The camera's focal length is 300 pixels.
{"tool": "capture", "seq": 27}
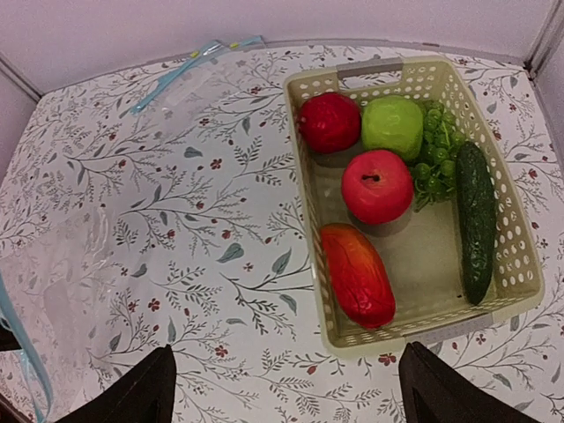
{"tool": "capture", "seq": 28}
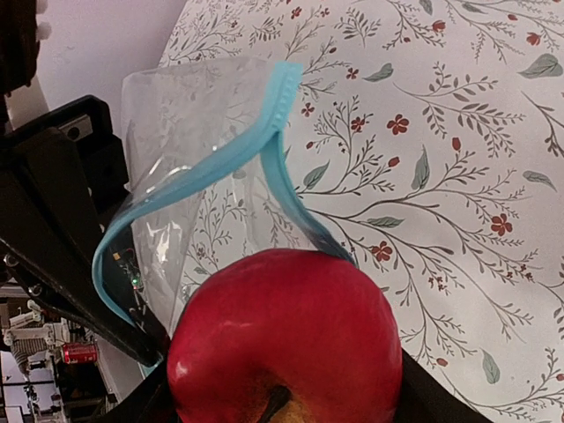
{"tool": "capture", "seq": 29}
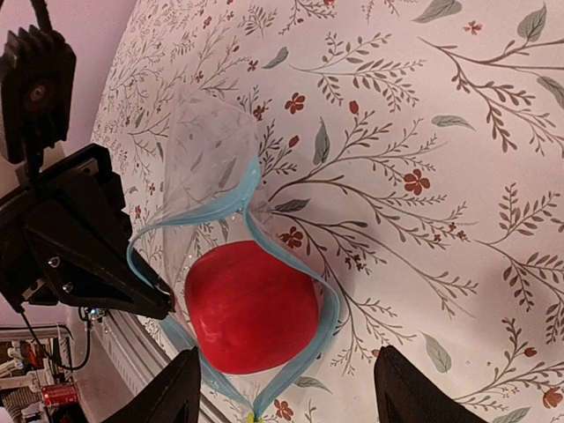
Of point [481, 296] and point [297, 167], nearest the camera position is point [481, 296].
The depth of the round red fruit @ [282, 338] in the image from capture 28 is 64 mm.
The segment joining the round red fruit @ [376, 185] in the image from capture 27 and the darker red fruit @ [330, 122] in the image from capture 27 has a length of 84 mm.
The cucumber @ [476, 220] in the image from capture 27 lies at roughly 251 mm from the camera.
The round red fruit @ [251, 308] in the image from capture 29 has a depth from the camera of 132 mm.
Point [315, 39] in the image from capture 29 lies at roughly 200 mm from the camera.
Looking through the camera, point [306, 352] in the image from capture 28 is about 63 mm away.
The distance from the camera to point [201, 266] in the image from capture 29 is 144 mm.
